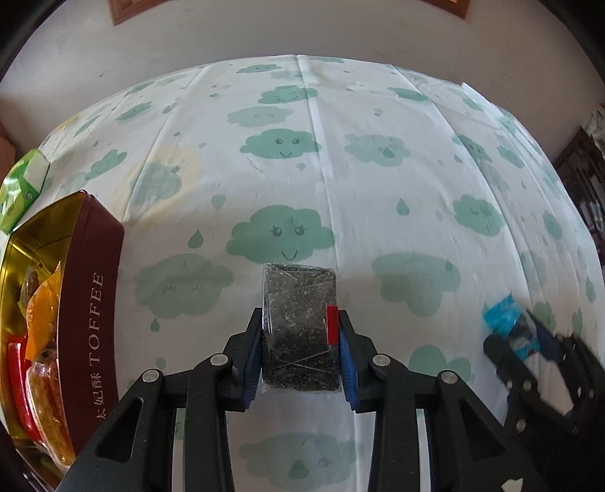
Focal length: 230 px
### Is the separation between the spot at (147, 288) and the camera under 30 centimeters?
yes

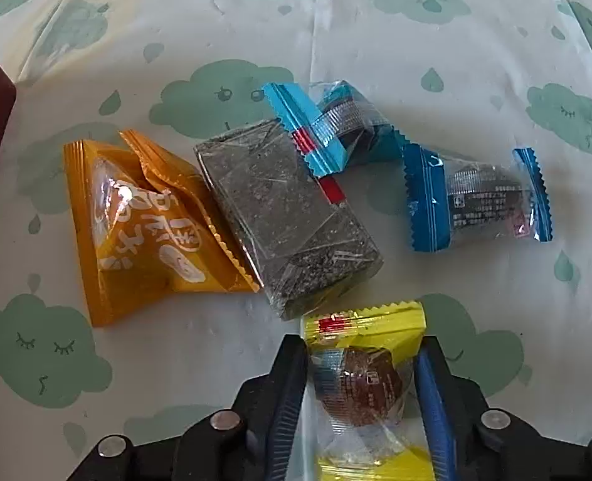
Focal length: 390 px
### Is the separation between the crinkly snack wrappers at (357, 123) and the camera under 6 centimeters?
no

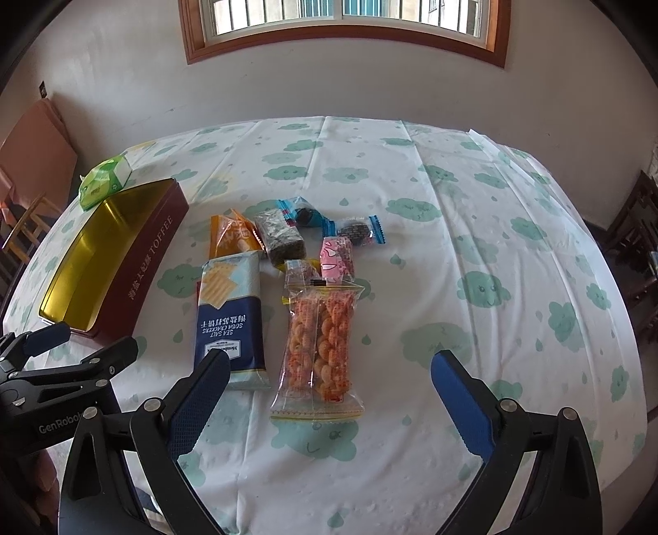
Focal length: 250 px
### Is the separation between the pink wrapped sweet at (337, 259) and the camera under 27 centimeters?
yes

